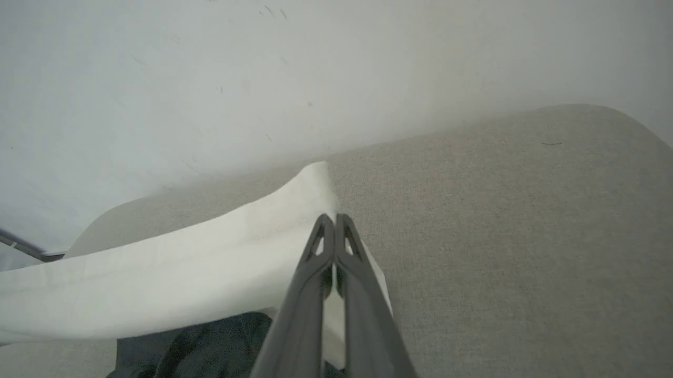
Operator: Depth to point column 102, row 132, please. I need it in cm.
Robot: 62.8 cm
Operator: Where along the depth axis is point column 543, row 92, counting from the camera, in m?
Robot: 0.431 m
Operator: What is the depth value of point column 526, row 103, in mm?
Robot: 450 mm
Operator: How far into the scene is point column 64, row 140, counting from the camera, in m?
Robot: 0.668 m
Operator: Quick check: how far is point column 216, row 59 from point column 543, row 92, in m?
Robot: 0.572 m
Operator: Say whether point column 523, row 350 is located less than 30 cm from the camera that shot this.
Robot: yes
